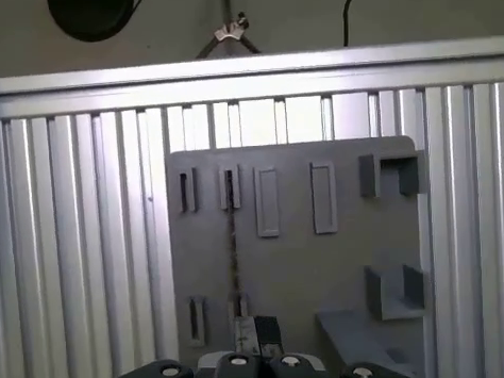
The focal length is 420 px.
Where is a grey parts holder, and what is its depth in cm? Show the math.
Location: (309, 233)
Edges: (172, 256), (418, 256)
Size in the image = 418 − 172 = 246 px
Physical size ≈ 20.7 cm
Depth = focal length × physical size ÷ size in the image = 420 × 20.7 ÷ 246 = 35.3 cm
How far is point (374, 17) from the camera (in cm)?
111.3
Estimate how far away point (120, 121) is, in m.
0.364
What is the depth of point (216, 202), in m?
0.352
